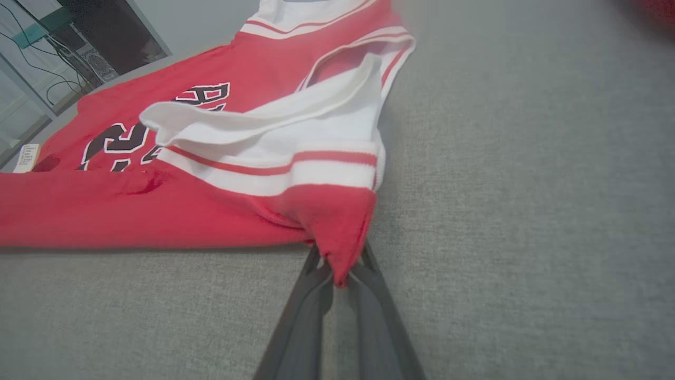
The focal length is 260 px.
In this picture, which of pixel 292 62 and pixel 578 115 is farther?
pixel 292 62

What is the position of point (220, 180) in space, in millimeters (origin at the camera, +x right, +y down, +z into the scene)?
(-59, -4, 131)

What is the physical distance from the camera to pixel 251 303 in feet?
0.382

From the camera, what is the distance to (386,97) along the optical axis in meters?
0.155

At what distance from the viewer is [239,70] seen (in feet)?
0.730

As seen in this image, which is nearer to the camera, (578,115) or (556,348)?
(556,348)

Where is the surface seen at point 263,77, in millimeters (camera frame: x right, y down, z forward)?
(-57, -85, 201)

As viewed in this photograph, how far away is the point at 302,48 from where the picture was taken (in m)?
0.205

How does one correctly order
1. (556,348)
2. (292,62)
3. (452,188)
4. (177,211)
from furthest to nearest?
(292,62), (177,211), (452,188), (556,348)

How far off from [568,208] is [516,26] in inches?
5.23

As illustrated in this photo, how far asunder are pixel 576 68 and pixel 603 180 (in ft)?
0.226

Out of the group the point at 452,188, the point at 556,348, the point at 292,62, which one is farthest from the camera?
the point at 292,62

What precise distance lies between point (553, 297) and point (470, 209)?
39mm

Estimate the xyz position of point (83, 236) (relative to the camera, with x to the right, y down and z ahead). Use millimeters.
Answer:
(-161, 30, 160)

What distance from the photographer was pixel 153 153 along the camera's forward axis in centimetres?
18.7

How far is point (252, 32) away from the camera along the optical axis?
0.810 ft

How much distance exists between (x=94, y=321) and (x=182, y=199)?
0.092 meters

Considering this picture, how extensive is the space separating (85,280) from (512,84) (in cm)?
28.1

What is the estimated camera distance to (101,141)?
230mm

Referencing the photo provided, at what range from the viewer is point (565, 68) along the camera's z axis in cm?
13.0

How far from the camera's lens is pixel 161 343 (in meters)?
0.125

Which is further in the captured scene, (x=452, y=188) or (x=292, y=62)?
(x=292, y=62)

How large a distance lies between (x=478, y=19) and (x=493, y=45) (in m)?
0.039
